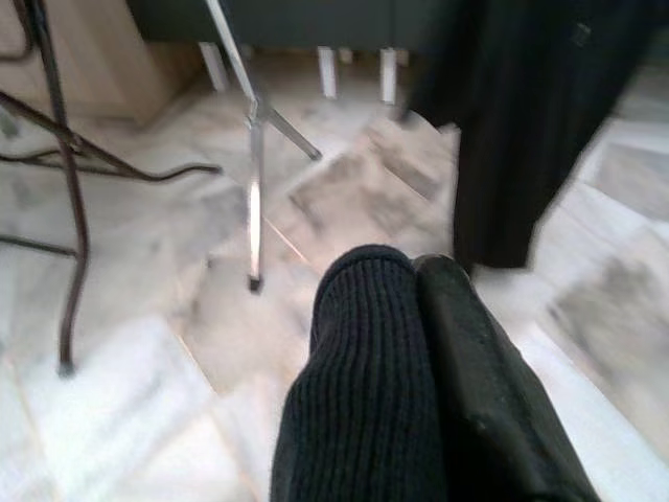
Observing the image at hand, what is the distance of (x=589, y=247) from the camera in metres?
0.888

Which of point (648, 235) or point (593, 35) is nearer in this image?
point (593, 35)

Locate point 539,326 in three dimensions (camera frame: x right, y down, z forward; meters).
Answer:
(0.380, 0.149, 0.783)

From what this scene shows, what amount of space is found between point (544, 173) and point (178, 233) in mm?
799

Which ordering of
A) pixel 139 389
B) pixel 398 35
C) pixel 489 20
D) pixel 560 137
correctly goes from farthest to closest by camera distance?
pixel 398 35, pixel 139 389, pixel 560 137, pixel 489 20

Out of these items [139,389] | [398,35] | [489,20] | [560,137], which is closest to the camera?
[489,20]

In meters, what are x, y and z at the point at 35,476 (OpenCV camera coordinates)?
(-0.499, 0.381, 0.700)

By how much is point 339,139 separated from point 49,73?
705 mm

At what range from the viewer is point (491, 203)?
629mm

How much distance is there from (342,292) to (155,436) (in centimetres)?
78.6

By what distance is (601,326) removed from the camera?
775mm

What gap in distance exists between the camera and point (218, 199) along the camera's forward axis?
108.4 centimetres

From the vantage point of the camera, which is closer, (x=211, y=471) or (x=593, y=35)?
(x=593, y=35)

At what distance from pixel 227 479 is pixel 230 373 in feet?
0.577

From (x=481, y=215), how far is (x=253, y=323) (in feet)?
1.566

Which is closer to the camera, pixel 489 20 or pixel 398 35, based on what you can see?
pixel 489 20

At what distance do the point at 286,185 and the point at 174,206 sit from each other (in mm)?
294

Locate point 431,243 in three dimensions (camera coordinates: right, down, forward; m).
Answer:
(0.210, -0.008, 0.929)

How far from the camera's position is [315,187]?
1082 mm

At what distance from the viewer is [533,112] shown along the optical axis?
516 mm

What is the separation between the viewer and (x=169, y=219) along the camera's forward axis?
1.052 meters

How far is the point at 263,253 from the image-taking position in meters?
0.950

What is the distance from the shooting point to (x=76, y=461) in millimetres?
708
